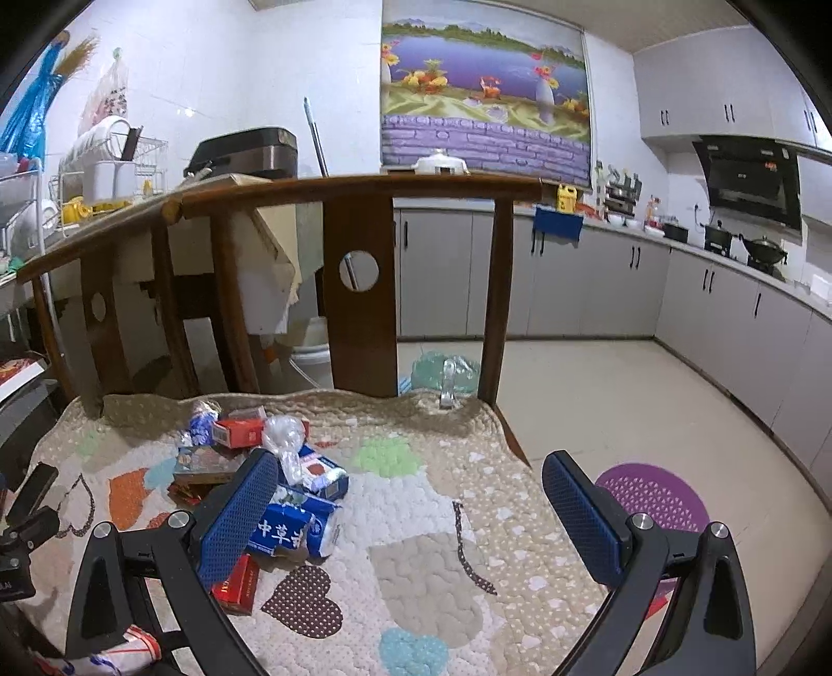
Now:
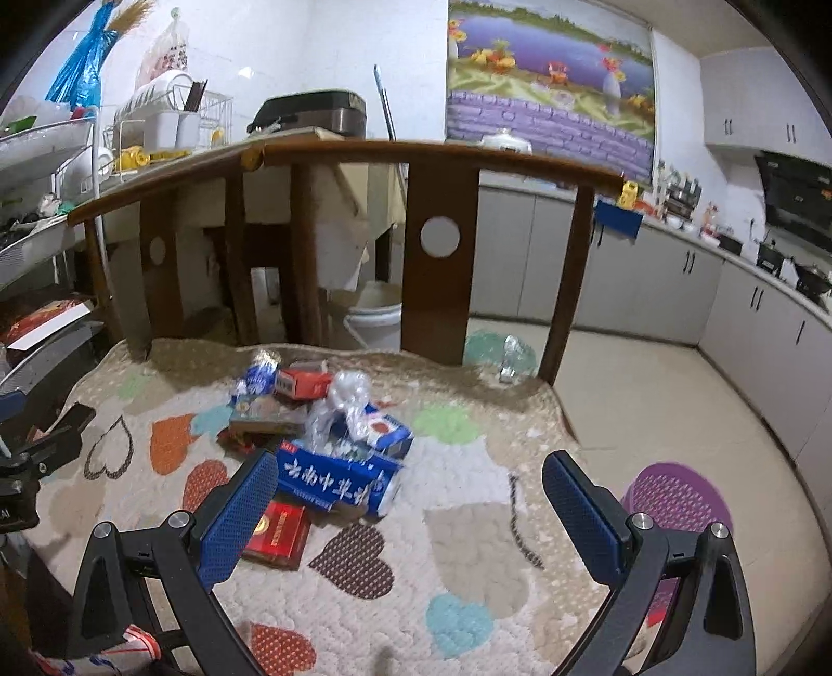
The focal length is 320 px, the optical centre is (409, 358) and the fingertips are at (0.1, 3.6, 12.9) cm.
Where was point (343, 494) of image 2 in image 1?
[282, 538]
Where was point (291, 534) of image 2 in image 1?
[239, 581]
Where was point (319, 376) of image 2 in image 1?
[254, 423]
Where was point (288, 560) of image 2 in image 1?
[238, 605]
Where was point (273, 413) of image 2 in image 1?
[213, 464]
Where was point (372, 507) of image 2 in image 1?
[313, 550]
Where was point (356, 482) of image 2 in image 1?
[292, 526]
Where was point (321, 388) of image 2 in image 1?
[256, 435]
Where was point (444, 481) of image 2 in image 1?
[386, 516]
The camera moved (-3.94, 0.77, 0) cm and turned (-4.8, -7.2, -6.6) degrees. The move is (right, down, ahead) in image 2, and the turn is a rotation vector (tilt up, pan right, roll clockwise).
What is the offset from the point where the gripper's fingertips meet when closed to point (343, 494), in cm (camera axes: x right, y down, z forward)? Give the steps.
In image 1: (282, 538)
Lens distortion: too large to triangulate
Depth ~ 25.4 cm
Right of the camera ~ -5.6 cm
Down from the camera ~ 11.7 cm
Offset = (right, down, depth) - fingertips = (-5.6, 11.7, 25.4) - (0.1, 3.6, 12.9) = (-5.7, 8.1, 12.5) cm
Between the fingers? no
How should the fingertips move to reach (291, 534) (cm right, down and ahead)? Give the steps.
In image 1: (239, 581)
Lens distortion: too large to triangulate
Depth ~ 22.6 cm
Right of the camera ~ -9.8 cm
Down from the camera ~ 14.8 cm
Offset = (right, down, depth) - fingertips = (-9.8, 14.8, 22.6) - (0.1, 3.6, 12.9) = (-9.9, 11.2, 9.7) cm
Between the fingers? no
